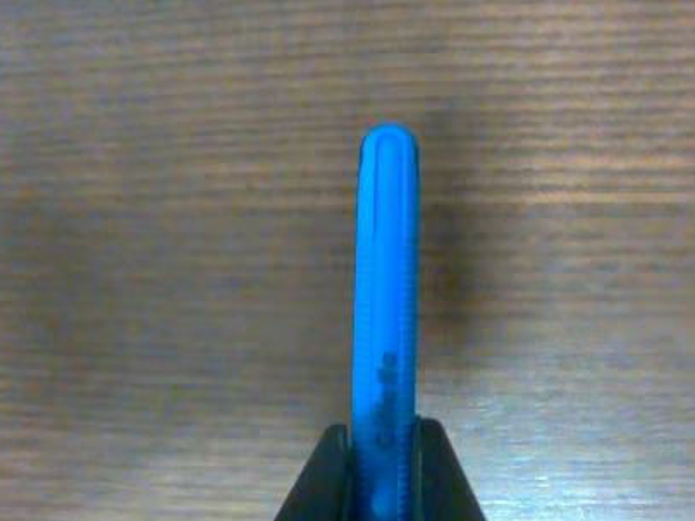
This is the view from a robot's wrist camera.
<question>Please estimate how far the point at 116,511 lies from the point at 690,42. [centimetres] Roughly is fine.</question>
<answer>~15 centimetres</answer>
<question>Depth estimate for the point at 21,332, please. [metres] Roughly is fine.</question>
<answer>The depth is 0.12 metres.</answer>
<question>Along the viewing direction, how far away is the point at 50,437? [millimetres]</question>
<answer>Roughly 118 millimetres from the viewpoint.</answer>
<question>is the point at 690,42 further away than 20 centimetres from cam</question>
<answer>No</answer>
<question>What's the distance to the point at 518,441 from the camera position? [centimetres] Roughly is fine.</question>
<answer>About 11 centimetres from the camera.</answer>
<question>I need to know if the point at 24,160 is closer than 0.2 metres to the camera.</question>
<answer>Yes</answer>
